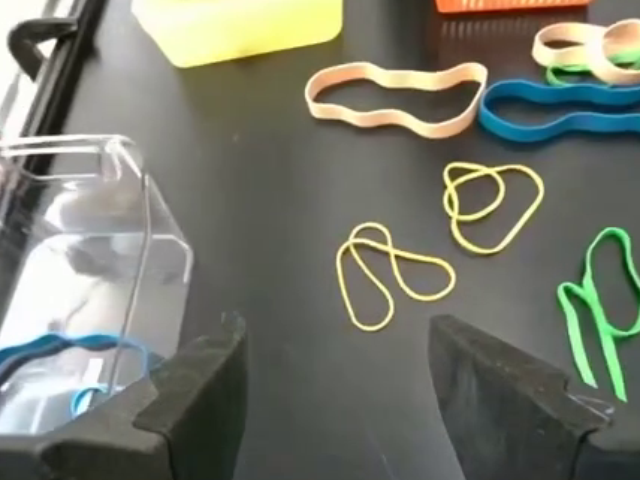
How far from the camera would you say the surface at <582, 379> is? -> 28.9 centimeters
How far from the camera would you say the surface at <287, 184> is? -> 38.7 centimeters
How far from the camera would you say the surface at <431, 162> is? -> 37.6 centimeters
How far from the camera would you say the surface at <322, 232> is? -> 36.2 centimeters
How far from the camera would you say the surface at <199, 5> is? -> 41.7 centimeters
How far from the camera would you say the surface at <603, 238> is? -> 32.8 centimeters
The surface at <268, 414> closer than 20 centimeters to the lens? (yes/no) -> no
